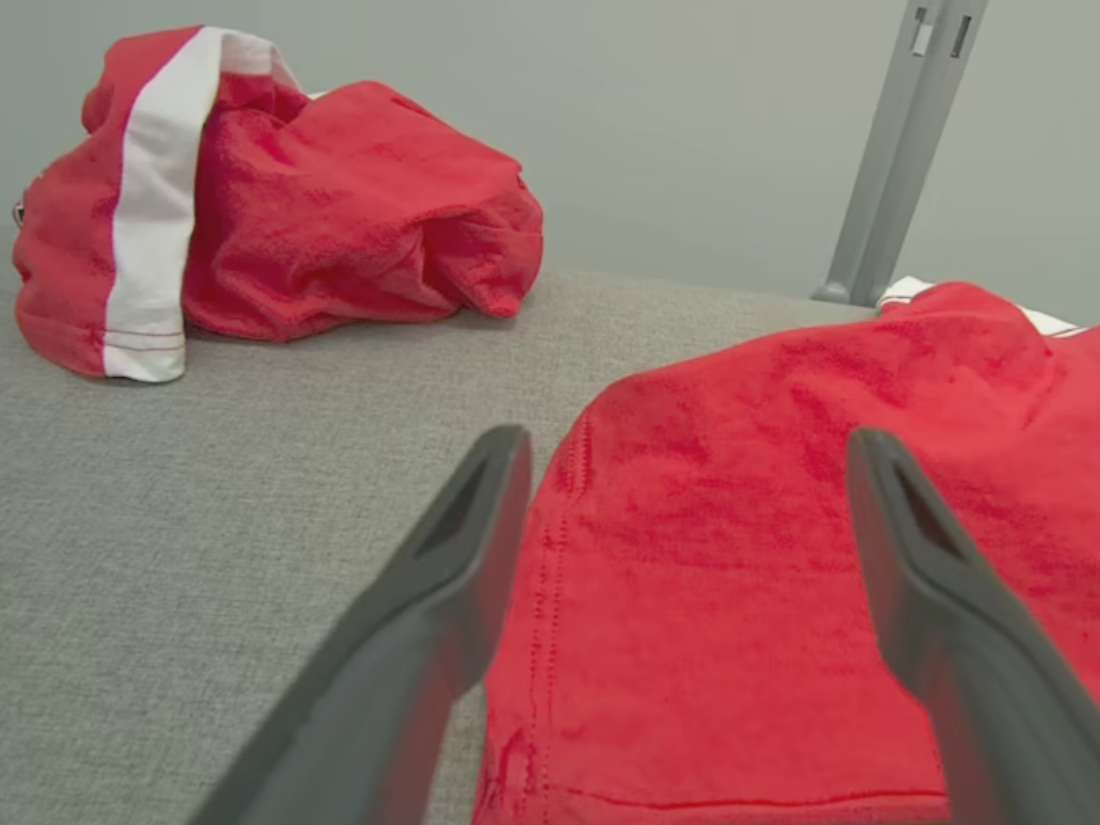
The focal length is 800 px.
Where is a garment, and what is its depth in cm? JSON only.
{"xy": [268, 212], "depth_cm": 29.7}
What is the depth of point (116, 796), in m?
0.169
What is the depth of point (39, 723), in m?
0.179
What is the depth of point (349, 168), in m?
0.320
